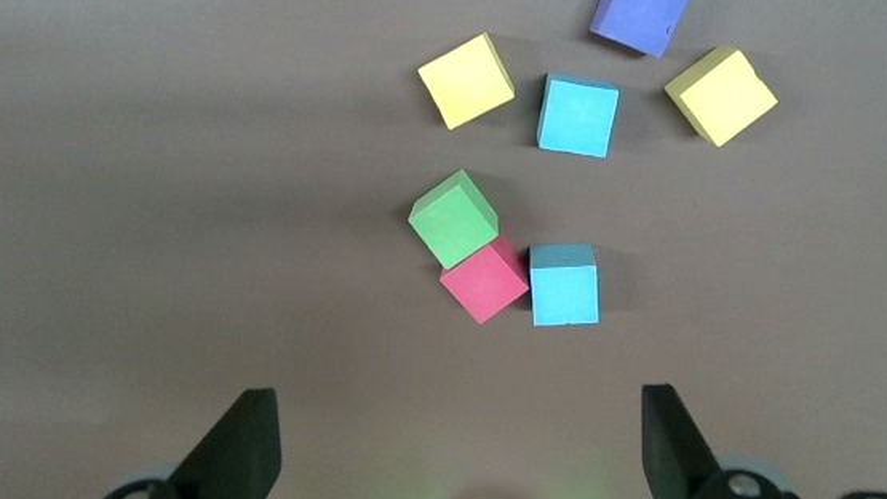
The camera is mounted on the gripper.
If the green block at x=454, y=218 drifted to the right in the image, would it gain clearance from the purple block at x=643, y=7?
no
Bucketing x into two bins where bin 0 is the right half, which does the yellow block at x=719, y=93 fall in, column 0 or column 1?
column 0
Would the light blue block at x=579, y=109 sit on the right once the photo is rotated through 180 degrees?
no
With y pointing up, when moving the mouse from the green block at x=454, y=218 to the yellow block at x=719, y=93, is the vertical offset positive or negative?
positive
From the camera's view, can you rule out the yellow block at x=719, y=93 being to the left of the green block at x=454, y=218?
yes
